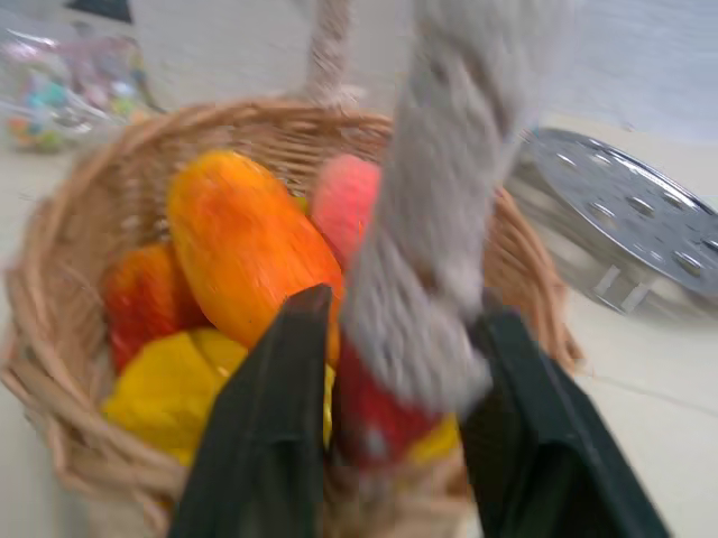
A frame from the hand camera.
Of point 128,406 and point 619,193, which lies nearer to the camera?
The closer one is point 128,406.

Of point 527,161 and point 232,107, which lies nearer to the camera?
The closer one is point 232,107.

Of point 393,350 and point 678,233, which lies nearer to the camera?
The closer one is point 393,350.

